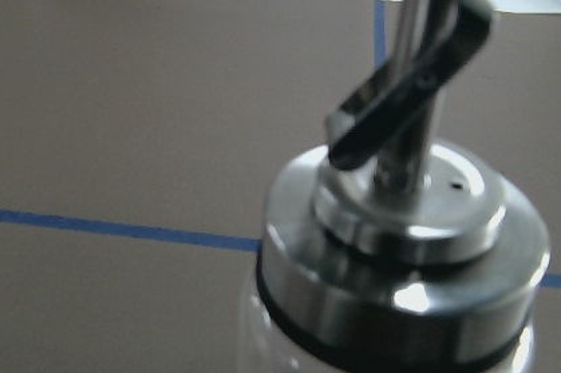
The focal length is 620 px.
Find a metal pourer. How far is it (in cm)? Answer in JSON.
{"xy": [402, 260], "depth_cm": 11.2}
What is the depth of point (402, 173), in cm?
11.6
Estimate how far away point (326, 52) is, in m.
0.55
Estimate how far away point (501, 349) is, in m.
0.12
